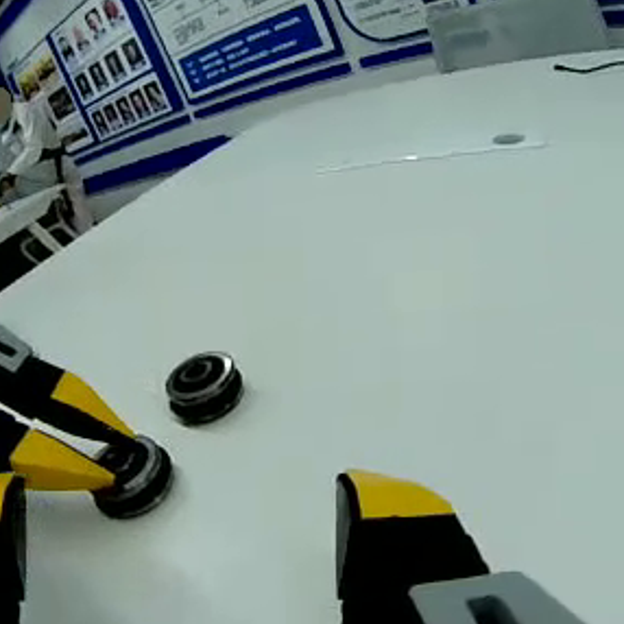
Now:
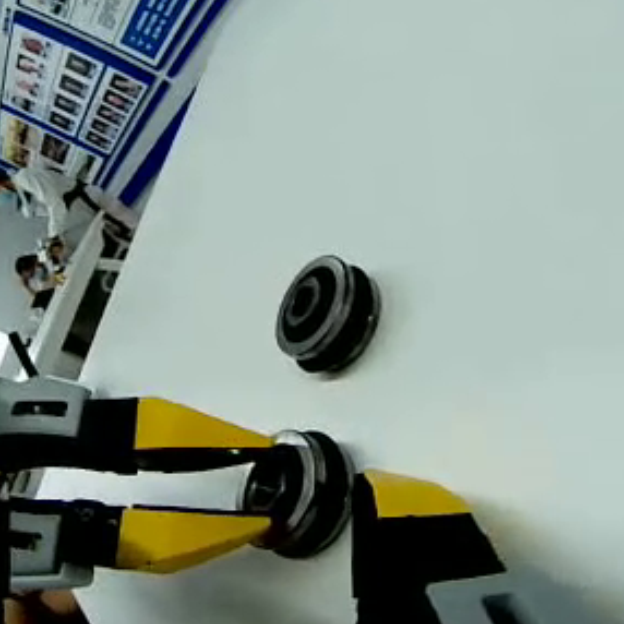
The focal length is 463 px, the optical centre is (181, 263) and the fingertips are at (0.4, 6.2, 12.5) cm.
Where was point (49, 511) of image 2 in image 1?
out of view
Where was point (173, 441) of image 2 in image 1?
[75, 404]
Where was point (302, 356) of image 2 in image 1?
[176, 401]
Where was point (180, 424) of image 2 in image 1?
[84, 397]
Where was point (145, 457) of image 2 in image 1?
[52, 406]
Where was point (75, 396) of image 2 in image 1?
[22, 349]
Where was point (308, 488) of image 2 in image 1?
[145, 473]
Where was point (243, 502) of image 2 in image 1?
[100, 459]
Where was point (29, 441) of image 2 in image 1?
out of view
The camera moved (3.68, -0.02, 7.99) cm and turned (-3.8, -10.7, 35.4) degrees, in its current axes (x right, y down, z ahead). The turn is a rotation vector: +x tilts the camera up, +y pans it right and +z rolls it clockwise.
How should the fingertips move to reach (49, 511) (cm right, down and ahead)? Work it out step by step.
In image 1: out of view, so can't triangulate
Estimated depth ≈ 13.5 cm
Right of the camera ≈ -4.4 cm
Down from the camera ≈ 8.4 cm
Offset = (right, down, depth) - fingertips = (-4.4, 8.4, 13.5) - (0.4, 6.2, 12.5) = (-4.8, 2.2, 1.0) cm
Between the fingers? no
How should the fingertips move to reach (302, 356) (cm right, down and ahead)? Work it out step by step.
In image 1: (176, 401)
Lens distortion: small
With the camera's turn undone = (176, 401) rotated by (3.8, 10.7, -35.4) degrees = (331, 325)
Shift in y = 325 - 356 = -31 px
Pixels from centre = 325 - 263 = 62 px
Depth = (focal length × move down - pixels from centre × move ahead) / shift = (463 × (-0.02) - 62 × 7.99) / (-31) = (-9.26 - 495.38) / (-31) = -504.64 / (-31) = 16.3 cm
Right of the camera ≈ 4.4 cm
Down from the camera ≈ 3.4 cm
Offset = (right, down, depth) - fingertips = (4.4, 3.4, 16.3) - (0.4, 6.2, 12.5) = (4.0, -2.8, 3.8) cm
Between the fingers? no
